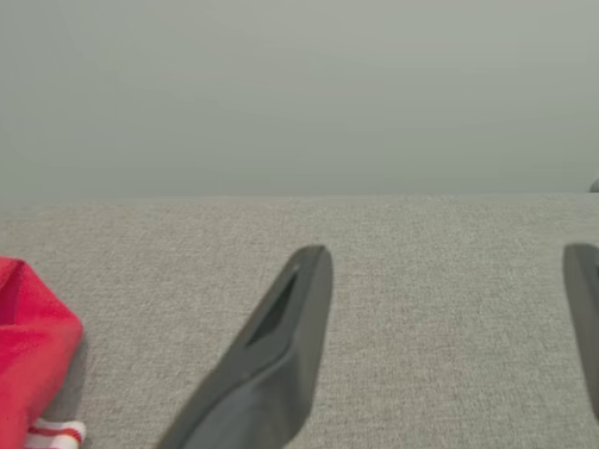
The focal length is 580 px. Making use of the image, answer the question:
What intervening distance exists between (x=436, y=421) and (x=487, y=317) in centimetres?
6.8

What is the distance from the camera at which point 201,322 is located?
287mm

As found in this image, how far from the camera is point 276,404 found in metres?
0.081

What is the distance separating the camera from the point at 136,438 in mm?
232

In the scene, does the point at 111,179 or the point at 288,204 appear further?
the point at 111,179

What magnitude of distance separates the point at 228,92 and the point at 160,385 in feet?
1.491

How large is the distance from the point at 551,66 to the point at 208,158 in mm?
397

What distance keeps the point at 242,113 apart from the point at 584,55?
38.1 centimetres

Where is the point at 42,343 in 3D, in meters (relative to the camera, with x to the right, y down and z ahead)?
(-0.092, 0.044, 0.247)

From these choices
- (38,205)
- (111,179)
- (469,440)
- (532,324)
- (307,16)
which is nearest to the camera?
(469,440)

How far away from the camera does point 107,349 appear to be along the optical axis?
0.275 meters

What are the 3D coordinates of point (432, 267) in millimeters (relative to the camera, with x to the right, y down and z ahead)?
(71, 23, 309)

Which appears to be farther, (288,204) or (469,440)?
(288,204)

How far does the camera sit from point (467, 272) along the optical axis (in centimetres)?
30.1

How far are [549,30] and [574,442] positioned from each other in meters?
0.507

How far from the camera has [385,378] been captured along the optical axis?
0.242 metres

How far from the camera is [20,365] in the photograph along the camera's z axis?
0.758 ft

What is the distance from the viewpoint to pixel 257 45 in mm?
630

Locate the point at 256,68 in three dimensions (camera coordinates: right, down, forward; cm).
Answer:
(-4.1, -16.3, 64.2)

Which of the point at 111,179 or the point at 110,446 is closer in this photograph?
the point at 110,446

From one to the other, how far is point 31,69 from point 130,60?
98 millimetres

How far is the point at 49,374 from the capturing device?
23.1cm

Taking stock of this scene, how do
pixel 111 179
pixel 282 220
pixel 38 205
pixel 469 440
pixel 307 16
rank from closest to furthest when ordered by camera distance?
pixel 469 440, pixel 282 220, pixel 38 205, pixel 307 16, pixel 111 179
